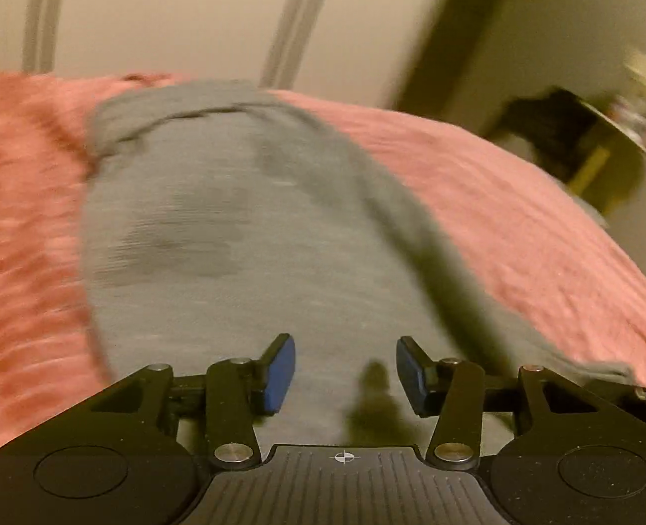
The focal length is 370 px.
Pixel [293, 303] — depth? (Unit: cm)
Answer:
16.6 centimetres
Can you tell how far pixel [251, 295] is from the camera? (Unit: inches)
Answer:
6.3 inches
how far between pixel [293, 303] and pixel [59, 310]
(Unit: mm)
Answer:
112 millimetres
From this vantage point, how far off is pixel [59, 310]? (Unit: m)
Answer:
0.137 metres
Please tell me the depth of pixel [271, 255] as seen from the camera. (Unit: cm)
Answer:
17.6 centimetres
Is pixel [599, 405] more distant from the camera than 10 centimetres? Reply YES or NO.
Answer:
NO
